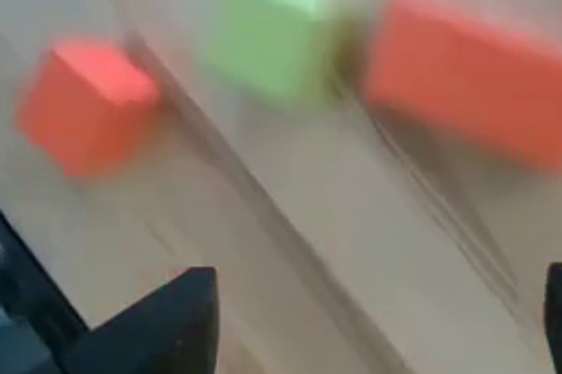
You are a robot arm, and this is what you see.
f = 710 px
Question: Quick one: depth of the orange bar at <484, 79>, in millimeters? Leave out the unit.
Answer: 189

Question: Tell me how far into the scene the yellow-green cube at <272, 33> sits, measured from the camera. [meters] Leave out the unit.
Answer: 0.192

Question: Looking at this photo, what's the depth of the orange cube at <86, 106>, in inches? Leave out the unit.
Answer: 8.6

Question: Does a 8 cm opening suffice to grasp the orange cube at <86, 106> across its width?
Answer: Yes.

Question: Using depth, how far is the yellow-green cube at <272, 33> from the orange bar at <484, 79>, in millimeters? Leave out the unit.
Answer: 58

